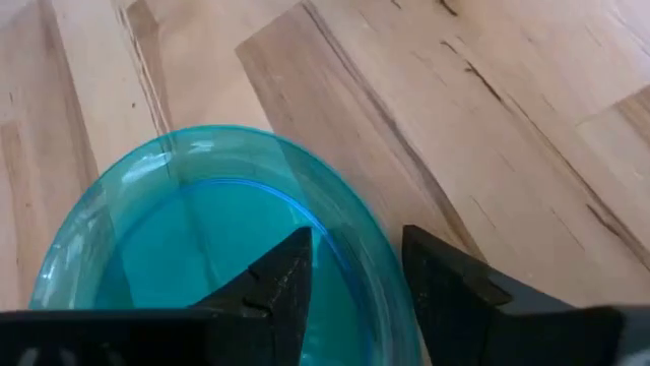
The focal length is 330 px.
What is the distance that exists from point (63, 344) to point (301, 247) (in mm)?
55

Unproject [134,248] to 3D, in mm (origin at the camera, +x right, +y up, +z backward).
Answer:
(-88, -29, -148)

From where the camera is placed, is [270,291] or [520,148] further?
[520,148]

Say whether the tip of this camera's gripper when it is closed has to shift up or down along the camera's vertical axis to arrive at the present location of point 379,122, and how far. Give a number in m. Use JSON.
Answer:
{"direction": "up", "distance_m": 0.041}

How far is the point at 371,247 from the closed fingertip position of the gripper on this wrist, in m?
0.006

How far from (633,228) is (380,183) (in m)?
0.073

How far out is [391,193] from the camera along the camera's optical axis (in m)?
0.116

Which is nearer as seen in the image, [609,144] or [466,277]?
[466,277]

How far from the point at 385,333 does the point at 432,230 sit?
38 millimetres

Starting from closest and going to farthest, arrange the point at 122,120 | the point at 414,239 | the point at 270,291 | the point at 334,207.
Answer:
the point at 270,291 < the point at 414,239 < the point at 334,207 < the point at 122,120

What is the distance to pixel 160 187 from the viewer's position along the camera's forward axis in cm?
14.6

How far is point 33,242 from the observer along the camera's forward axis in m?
0.168

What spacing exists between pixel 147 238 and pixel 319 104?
0.096 meters

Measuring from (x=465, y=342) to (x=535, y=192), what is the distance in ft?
0.186

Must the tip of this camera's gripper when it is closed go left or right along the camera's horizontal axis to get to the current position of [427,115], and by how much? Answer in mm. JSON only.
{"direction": "right", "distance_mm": 23}

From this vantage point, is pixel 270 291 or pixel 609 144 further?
pixel 609 144

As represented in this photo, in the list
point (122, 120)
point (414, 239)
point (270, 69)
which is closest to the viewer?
point (414, 239)

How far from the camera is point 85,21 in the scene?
18.4 cm

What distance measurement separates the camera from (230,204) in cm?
13.5

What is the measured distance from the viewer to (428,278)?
0.286 feet

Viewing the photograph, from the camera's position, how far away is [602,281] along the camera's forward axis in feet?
0.305

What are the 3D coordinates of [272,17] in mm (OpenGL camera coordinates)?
(-26, 72, -144)

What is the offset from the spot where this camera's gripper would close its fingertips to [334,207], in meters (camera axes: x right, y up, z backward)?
(-0.009, 0.010, -0.009)

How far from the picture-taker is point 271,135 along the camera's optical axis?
0.131 m

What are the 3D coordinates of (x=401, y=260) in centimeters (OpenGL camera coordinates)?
(2.4, -2.6, -11.2)

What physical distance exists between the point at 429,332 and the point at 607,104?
0.284ft

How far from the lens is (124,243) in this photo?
5.90 inches
